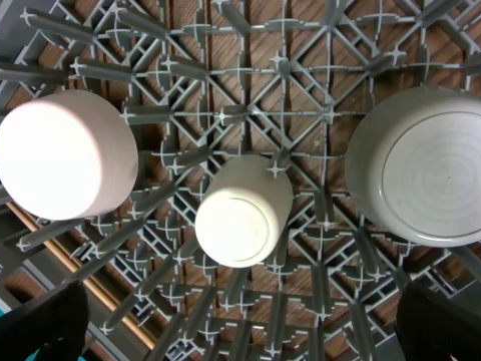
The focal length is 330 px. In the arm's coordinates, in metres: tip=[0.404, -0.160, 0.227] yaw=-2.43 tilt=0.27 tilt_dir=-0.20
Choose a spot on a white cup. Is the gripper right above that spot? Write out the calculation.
White cup: at (65, 141)
Spot straight below the gripper: (275, 185)
Error right in the picture ≈ -0.164 m
Error up in the picture ≈ 0.028 m
Picture right, in the arm's axes = (cos(yaw), sin(yaw)) = (cos(-2.43), sin(-2.43)) = (-0.757, -0.653)
Picture up, in the arm's axes = (-sin(yaw), cos(yaw)) = (0.653, -0.757)
Move = error right × picture right + error up × picture up = -0.164 × (-0.757, -0.653) + 0.028 × (0.653, -0.757) = (0.142, 0.086) m
New position = tip + move = (0.404, -0.160) + (0.142, 0.086) = (0.546, -0.074) m
Length of the move = √(0.142² + 0.086²) = 0.166 m
Lined up (within 0.02 m)? 0.166 ≥ 0.02, so no
